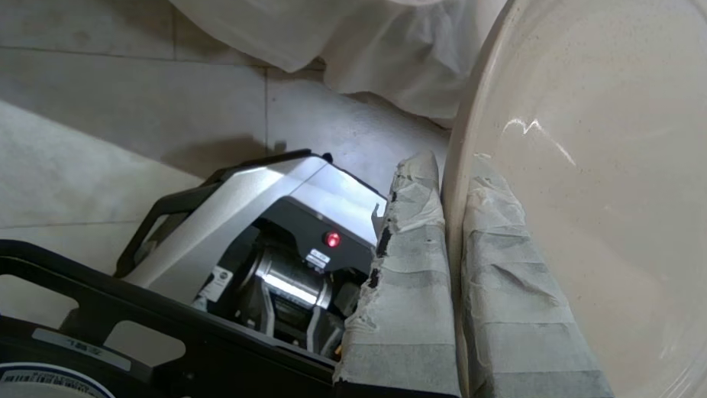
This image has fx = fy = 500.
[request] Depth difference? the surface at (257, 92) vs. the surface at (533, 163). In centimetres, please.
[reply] About 94.4 cm.
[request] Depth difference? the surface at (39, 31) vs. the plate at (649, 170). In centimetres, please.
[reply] About 79.0 cm.
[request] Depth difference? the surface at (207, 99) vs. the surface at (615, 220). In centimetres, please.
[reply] About 90.4 cm.
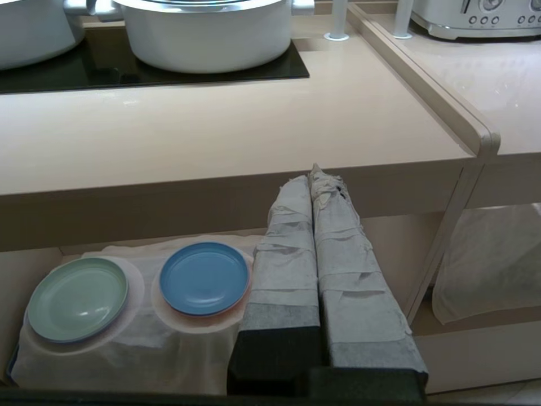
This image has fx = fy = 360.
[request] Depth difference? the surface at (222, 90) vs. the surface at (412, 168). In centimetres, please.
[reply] About 15.5 cm.
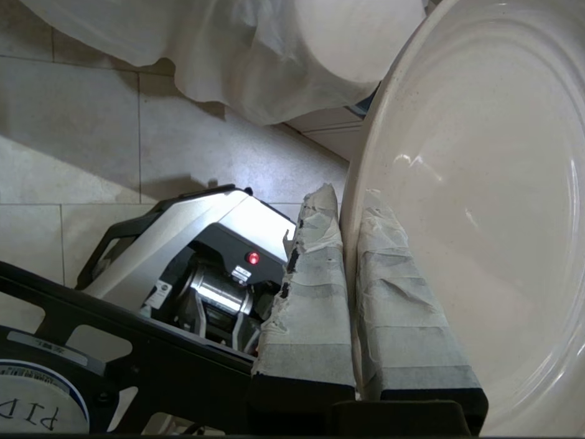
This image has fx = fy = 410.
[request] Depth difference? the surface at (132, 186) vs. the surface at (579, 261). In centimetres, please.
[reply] About 86.6 cm.
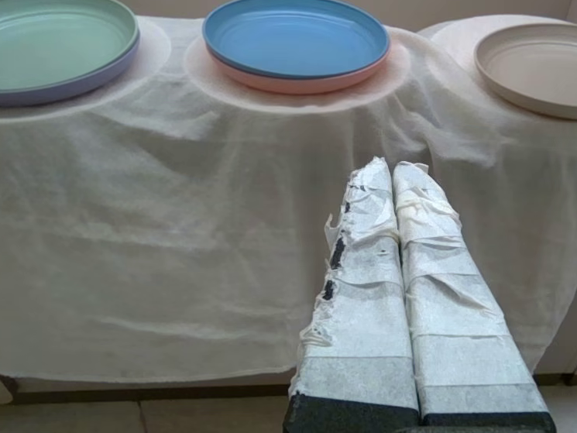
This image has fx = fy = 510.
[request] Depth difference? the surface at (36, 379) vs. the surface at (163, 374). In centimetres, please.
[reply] About 20.8 cm.
